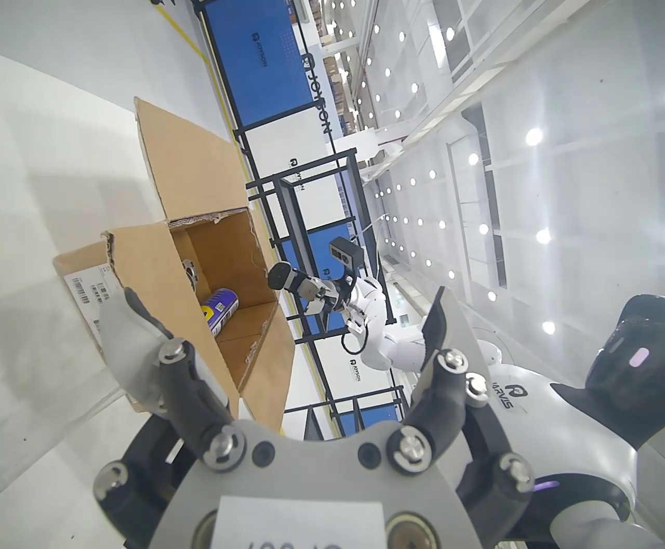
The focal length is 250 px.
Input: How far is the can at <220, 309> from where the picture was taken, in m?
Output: Maybe 0.510 m.
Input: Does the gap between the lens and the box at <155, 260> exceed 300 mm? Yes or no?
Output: no
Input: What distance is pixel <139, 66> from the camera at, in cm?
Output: 151.2 cm.
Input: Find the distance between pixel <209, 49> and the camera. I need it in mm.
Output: That's 2773 mm.
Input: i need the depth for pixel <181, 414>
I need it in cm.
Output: 6.2 cm.
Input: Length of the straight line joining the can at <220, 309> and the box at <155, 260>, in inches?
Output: It comes to 11.8 in.
